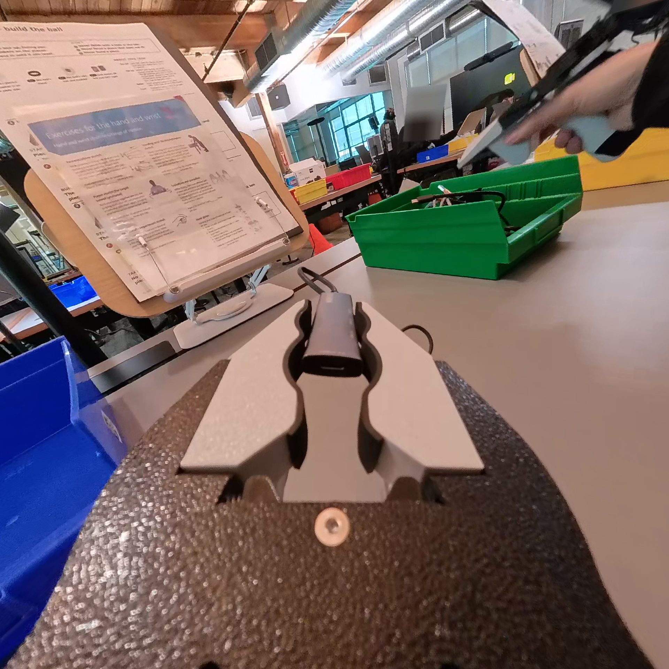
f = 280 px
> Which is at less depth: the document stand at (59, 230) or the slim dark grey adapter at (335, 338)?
slim dark grey adapter
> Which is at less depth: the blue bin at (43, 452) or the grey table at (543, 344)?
grey table
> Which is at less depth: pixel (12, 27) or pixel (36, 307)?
pixel (12, 27)
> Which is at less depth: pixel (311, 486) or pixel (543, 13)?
pixel (311, 486)
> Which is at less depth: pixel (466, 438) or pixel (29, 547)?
pixel (466, 438)
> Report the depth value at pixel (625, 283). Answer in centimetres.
28.8
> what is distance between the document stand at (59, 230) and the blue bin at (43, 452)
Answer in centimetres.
26.9
